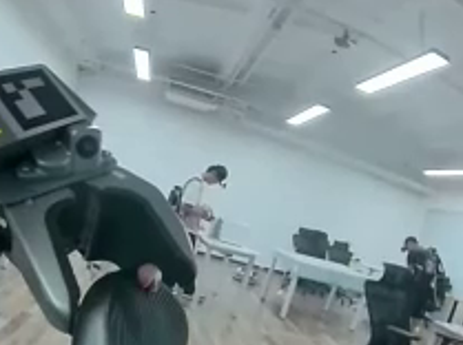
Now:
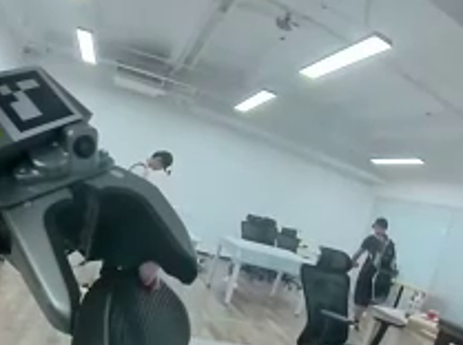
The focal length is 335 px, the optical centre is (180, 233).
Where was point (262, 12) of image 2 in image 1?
[316, 29]
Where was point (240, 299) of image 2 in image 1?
[295, 313]
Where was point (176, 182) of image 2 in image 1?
[229, 195]
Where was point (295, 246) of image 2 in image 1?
[347, 260]
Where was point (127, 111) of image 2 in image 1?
[178, 126]
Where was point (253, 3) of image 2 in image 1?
[307, 20]
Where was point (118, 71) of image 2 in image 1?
[171, 87]
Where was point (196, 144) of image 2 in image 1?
[247, 158]
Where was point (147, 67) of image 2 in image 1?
[199, 83]
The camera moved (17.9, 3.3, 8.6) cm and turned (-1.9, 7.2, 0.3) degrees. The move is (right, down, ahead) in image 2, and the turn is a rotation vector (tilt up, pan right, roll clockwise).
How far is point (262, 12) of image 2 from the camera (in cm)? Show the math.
Same point in image 1: (316, 29)
Lens distortion: too large to triangulate
Depth by eye ≈ 334.6 cm
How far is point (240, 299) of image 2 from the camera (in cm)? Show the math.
Same point in image 1: (295, 313)
Lens distortion: too large to triangulate
Depth by eye ≈ 436.4 cm
